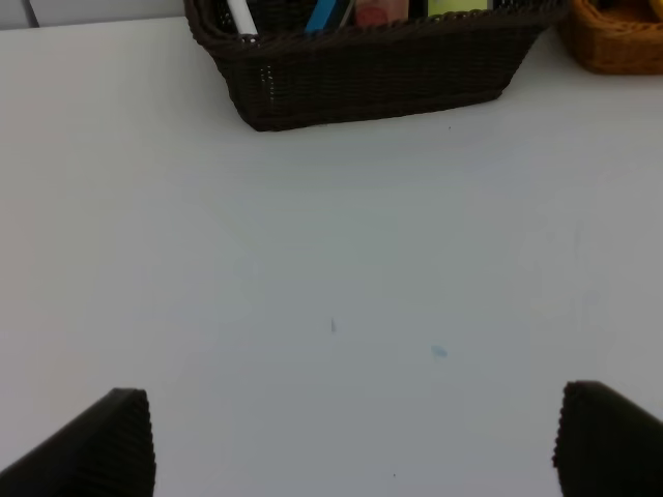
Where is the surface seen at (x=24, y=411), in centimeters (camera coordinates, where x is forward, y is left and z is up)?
(41.0, 19.7, -10.7)

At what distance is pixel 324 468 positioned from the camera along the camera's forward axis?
1.284 ft

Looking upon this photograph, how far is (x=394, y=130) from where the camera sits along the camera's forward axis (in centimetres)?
60.6

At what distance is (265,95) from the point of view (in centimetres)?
55.3

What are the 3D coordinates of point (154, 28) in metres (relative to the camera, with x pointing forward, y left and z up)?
(0.705, 0.194, 0.240)

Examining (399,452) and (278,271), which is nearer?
(399,452)

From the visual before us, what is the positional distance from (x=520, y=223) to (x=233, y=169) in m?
0.25

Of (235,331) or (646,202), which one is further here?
(646,202)

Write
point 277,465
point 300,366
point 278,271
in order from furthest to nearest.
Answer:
point 278,271 > point 300,366 > point 277,465

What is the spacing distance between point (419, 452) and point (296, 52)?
1.035 feet

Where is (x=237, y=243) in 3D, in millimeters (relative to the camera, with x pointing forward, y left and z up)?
(508, 75, 1)

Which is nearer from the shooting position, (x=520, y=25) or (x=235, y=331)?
(x=235, y=331)

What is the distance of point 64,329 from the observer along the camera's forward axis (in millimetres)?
450

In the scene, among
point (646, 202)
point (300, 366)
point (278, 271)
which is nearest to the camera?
point (300, 366)

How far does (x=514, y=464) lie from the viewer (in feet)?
1.30

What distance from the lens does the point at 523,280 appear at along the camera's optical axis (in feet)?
1.62

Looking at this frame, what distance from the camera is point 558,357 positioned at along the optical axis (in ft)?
1.47

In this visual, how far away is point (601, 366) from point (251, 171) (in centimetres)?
32.3

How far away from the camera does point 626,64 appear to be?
65.8cm

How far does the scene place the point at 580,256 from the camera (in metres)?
0.51

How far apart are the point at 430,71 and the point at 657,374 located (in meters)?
0.31

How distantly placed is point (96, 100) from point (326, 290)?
0.32 m

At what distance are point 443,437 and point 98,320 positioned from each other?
0.834 ft
